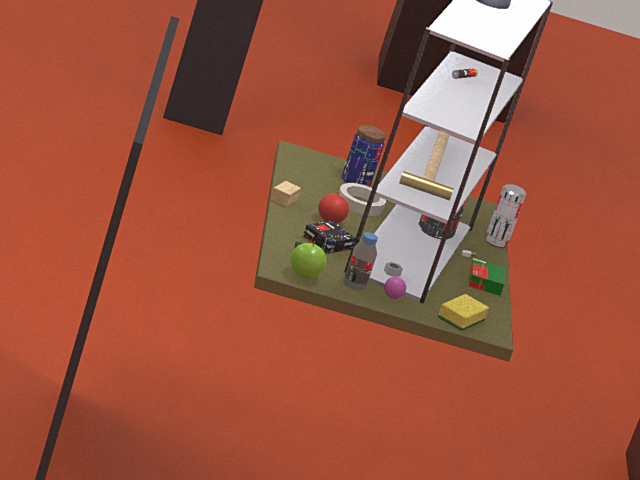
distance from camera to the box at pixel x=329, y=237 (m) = 5.3
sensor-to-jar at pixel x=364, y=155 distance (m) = 5.6
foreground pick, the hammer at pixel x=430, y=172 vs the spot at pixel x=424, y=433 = hammer at pixel x=430, y=172
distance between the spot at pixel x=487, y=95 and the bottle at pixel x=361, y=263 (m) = 0.5
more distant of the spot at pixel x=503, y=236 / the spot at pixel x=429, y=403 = spot at pixel x=429, y=403
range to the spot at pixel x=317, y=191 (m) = 5.6
